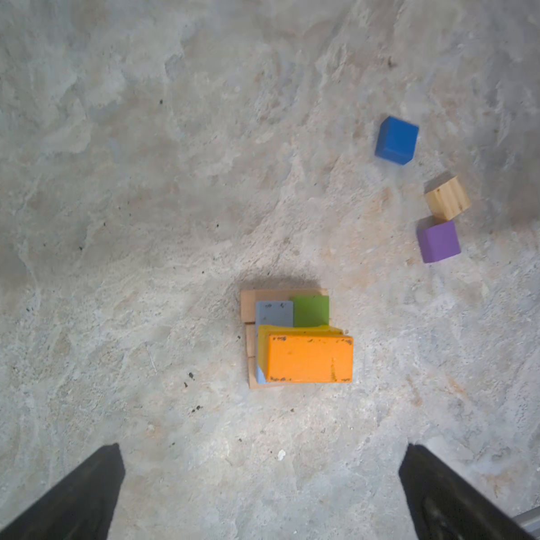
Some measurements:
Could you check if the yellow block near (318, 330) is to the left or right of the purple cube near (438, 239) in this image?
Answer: left
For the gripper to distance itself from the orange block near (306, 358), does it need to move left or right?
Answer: left
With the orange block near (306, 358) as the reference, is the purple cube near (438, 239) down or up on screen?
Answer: up
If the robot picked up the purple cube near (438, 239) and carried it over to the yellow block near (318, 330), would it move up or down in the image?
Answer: down
